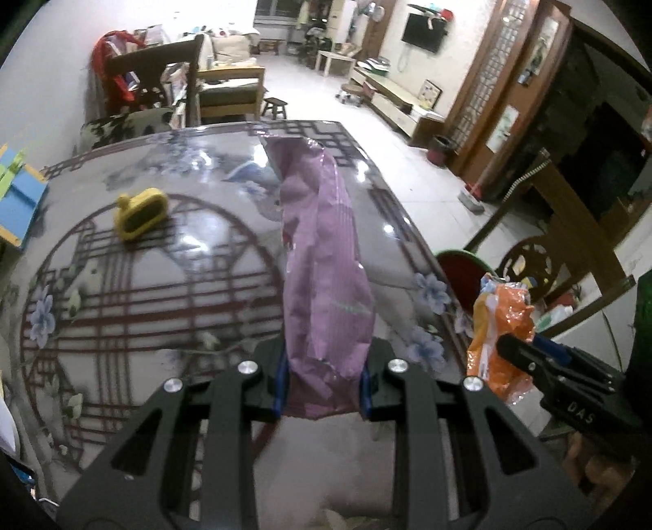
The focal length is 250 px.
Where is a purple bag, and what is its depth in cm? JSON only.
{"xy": [329, 315], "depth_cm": 8.4}
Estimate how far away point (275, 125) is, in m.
0.526
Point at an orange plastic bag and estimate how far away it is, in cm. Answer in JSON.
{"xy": [503, 312], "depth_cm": 15.1}
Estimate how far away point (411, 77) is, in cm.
252.7
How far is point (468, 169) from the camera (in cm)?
211.6
